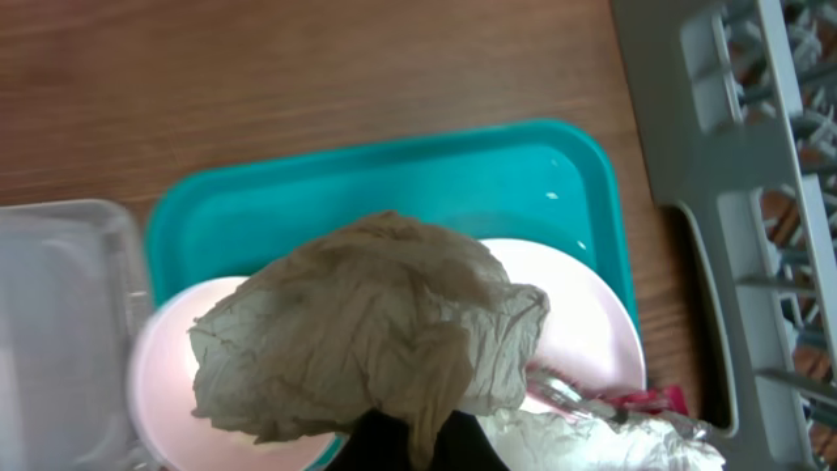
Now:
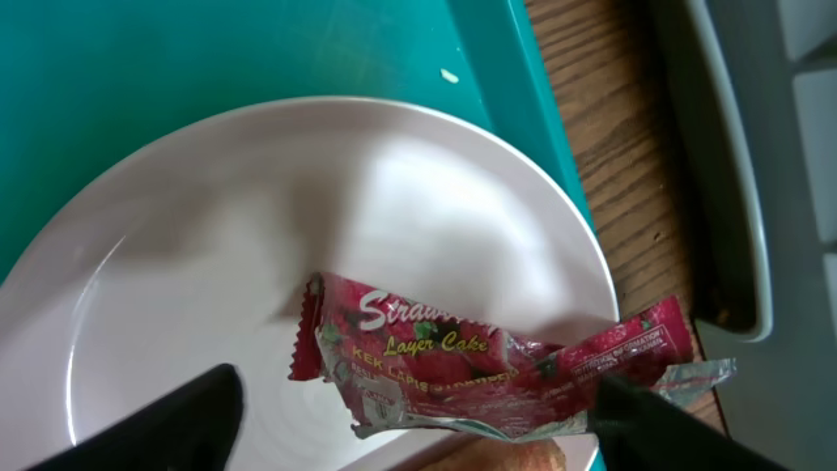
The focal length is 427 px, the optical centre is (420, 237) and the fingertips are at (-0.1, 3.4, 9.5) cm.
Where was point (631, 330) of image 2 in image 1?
[651, 395]
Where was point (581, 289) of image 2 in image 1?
[627, 370]
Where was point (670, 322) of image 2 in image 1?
[673, 397]
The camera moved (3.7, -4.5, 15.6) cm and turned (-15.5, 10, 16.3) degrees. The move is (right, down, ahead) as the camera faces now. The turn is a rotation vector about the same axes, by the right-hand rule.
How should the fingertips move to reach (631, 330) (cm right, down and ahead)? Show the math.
Same point in image 1: (651, 395)
Lens distortion: small
Corrected for the turn = (651, 395) rotated by (15.5, -10, -16.3) degrees = (571, 215)
Shift in y = 215 - 330 = -115 px
Pixels from centre = 215 - 237 = -22 px
Depth = (focal length * move down - pixels from centre * move ahead) / shift = (427 * (-4.5) - (-22) * 15.6) / (-115) = (-1921.5 - (-343.2)) / (-115) = -1578.3 / (-115) = 13.7 cm
Right of the camera = (x - centre x) * depth / focal length = (631 - 420) * 13.7 / 427 = 6.8 cm
Down from the camera = (y - centre y) * depth / focal length = (330 - 237) * 13.7 / 427 = 3.0 cm
From the fingertips = (right, down, depth) - fingertips = (6.8, 3.0, 13.7) - (-0.1, 3.4, 9.5) = (6.9, -0.4, 4.2) cm
Between the fingers? no
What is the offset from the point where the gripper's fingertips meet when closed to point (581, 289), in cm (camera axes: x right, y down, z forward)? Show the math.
Same point in image 1: (627, 370)
Lens distortion: small
Corrected for the turn = (627, 370) rotated by (15.5, -10, -16.3) degrees = (548, 200)
Shift in y = 200 - 289 = -89 px
Pixels from centre = 200 - 237 = -37 px
Depth = (focal length * move down - pixels from centre * move ahead) / shift = (427 * (-4.5) - (-37) * 15.6) / (-89) = (-1921.5 - (-577.2)) / (-89) = -1344.3 / (-89) = 15.1 cm
Right of the camera = (x - centre x) * depth / focal length = (581 - 420) * 15.1 / 427 = 5.7 cm
Down from the camera = (y - centre y) * depth / focal length = (289 - 237) * 15.1 / 427 = 1.8 cm
From the fingertips = (right, down, depth) - fingertips = (5.7, 1.8, 15.1) - (-0.1, 3.4, 9.5) = (5.8, -1.6, 5.6) cm
Between the fingers? no
